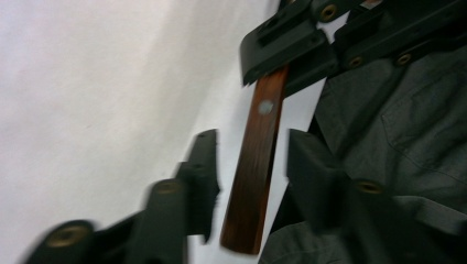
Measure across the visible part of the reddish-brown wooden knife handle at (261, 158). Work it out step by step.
Actual size ≈ 1.6 cm
Edge pixels: (240, 155), (273, 161)
Size in the image = sqrt((273 - 240)^2 + (161 - 155)^2) = 34 px
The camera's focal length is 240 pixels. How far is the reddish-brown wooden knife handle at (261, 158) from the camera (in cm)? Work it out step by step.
Distance = focal length * actual size / size in the image = 240 * 1.6 / 34 = 11.3 cm
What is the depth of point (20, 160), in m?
0.145
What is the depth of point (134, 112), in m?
0.159
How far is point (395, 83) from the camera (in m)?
0.266
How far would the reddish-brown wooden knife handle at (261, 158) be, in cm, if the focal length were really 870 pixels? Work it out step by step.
Distance = focal length * actual size / size in the image = 870 * 1.6 / 34 = 40.9 cm
